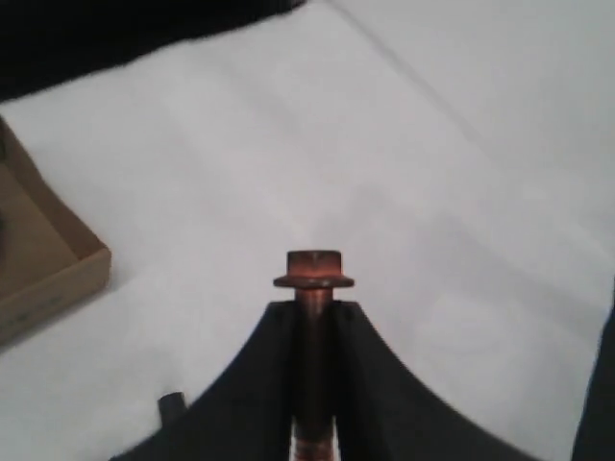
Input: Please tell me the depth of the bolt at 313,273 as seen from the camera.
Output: About 11.2 centimetres.
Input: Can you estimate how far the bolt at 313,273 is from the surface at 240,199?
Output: About 30.9 centimetres.
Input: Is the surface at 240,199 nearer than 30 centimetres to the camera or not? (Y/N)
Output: N.
